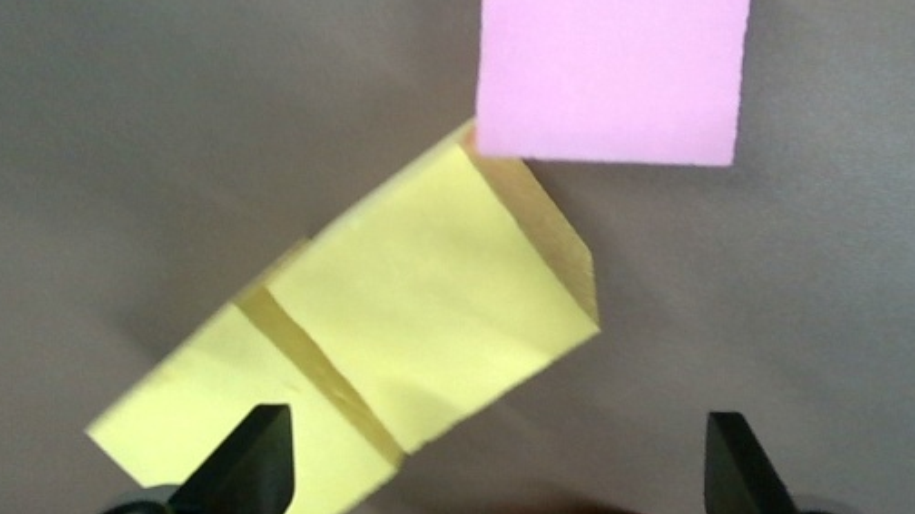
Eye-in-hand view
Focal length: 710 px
Seen from the camera, the yellow block located at x=449, y=286 lies at a depth of 18 cm.
The distance from the fingertips to the pink block located at x=614, y=0 is 11 cm.
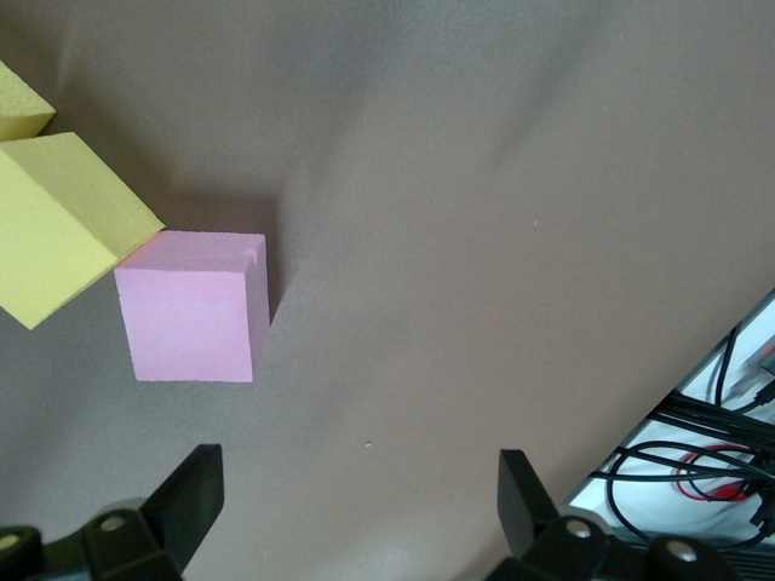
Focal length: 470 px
Seen from the camera, the pink block located at x=191, y=287 lies at a depth of 22 cm.
The distance from the fingertips to the yellow block located at x=26, y=114 is 22 cm.
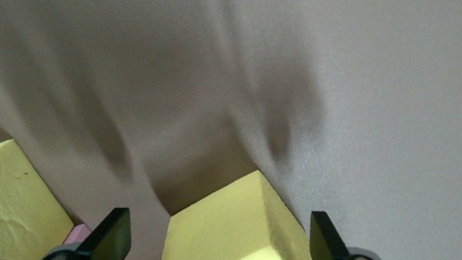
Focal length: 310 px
Seen from the camera, the pink block located at x=80, y=231 lies at a depth of 18 cm.
The distance from the fingertips to the dimpled yellow block located at x=236, y=243 is 4 cm.
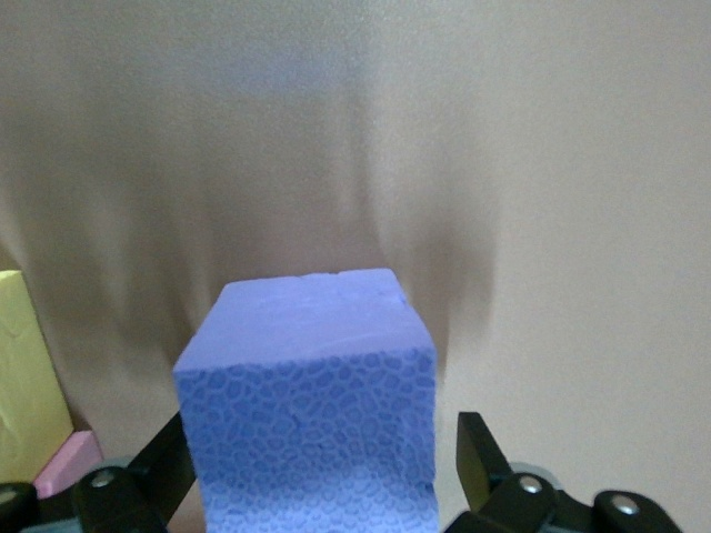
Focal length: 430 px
Seen from the camera, the purple block located at x=304, y=374 lies at a depth of 10 cm.
The distance from the fingertips to the dimpled yellow block located at x=36, y=424 is 10 cm.
